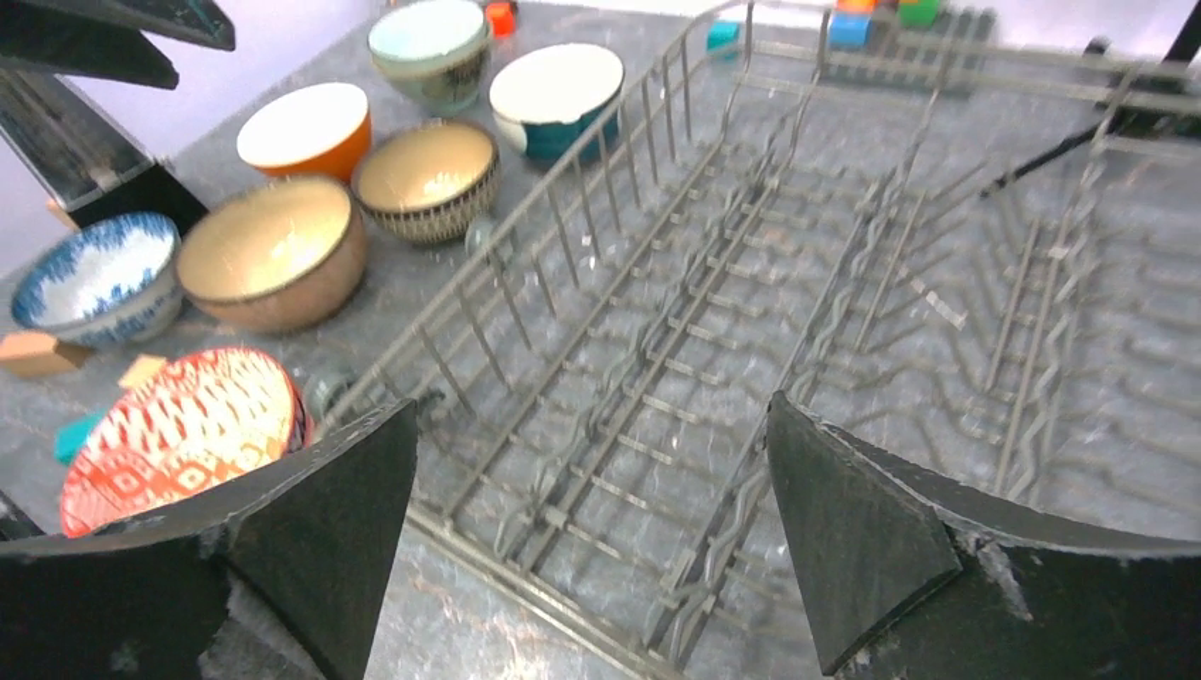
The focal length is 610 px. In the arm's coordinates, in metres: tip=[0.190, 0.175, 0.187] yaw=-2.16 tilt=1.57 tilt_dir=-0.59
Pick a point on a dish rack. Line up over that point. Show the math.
Dish rack: at (795, 282)
Where the gripper would land: (658, 617)
Offset right in the image: about 0.103 m
Offset up in the image: about 0.204 m
Image right, in the arm's axes = (cos(yaw), sin(yaw)) = (cos(-2.16), sin(-2.16)) = (-0.556, -0.831)
Image up, in the arm's axes = (-sin(yaw), cos(yaw)) = (0.831, -0.556)
Move = offset right * image right + offset up * image up = 0.103 * (-0.556, -0.831) + 0.204 * (0.831, -0.556) = (0.112, -0.199) m
New position = tip + move = (0.190, 0.175) + (0.112, -0.199) = (0.302, -0.024) m
Length of the move = sqrt(0.112^2 + (-0.199)^2) = 0.228 m
Already lined up (within 0.02 m)? 0.228 >= 0.02, so no
